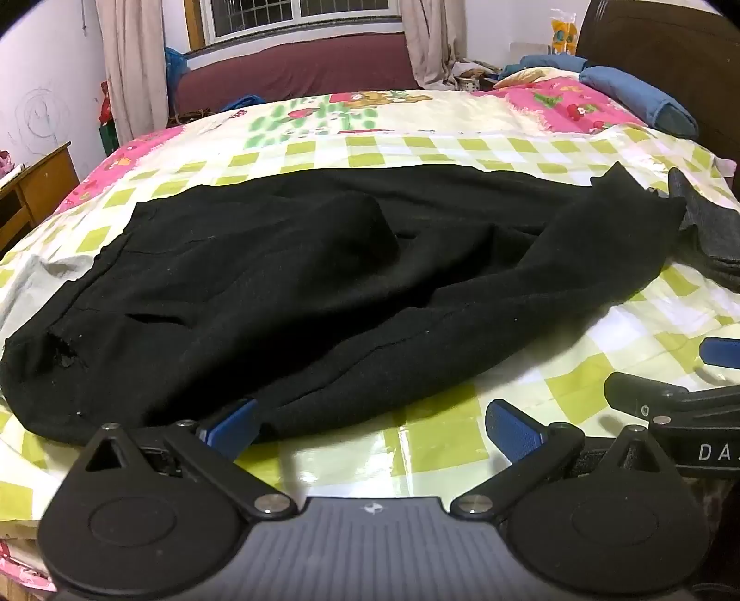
### If you stretched a string from the spot at column 300, row 143 straight to the spot at column 539, row 463, how long would it be? Report lengths in centimetres.
70.1 cm

### depth check: the spot at column 431, row 426 vs the spot at column 300, row 143, which is farther
the spot at column 300, row 143

### What's the distance to the spot at column 342, row 55 from the camera position? Report lengths in centimetres.
177.6 cm

### depth of the spot at column 421, row 119
Report lengths in centimetres.
75.8 cm

### Which of the spot at column 539, row 463 and the spot at column 362, row 465 is at the front, depth-wise?
the spot at column 539, row 463

### What's the depth of the spot at column 116, row 337 in this frame? Report lengths in centimetres.
25.9 cm

